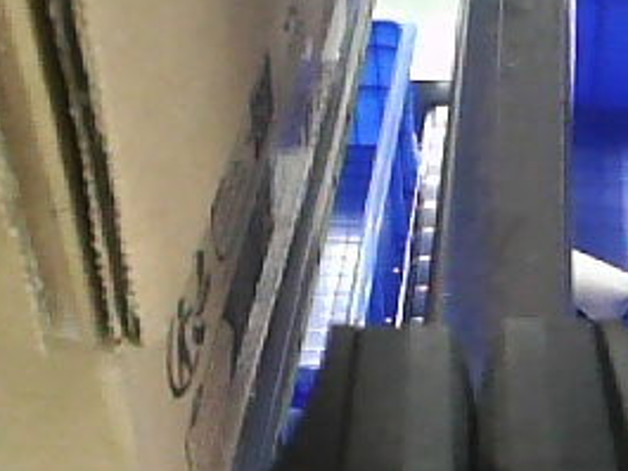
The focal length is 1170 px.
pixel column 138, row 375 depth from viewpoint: 8.0 inches
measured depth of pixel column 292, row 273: 13.9 inches
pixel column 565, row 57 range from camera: 15.4 inches
